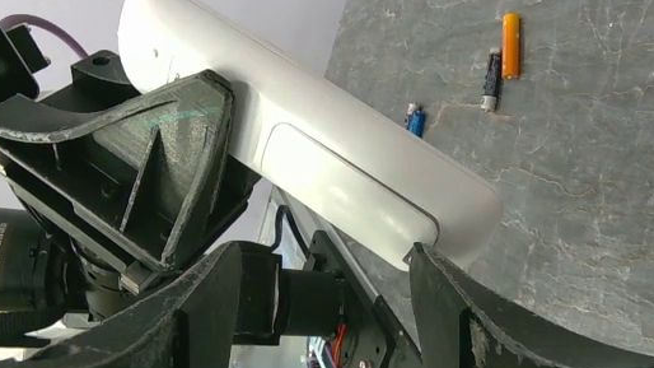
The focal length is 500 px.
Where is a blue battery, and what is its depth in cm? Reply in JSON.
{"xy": [417, 119], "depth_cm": 41.0}
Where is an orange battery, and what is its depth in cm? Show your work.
Position in the image: (512, 23)
Edge pixels: (510, 13), (510, 78)
Span in the image = 78 - 13 = 65 px
Actual span ≈ 4.4 cm
Distance from the camera = focal length * actual span / span in the image = 500 * 4.4 / 65 = 33.8 cm
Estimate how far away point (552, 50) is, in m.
0.297
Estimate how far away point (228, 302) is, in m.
0.131
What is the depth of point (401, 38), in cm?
46.7
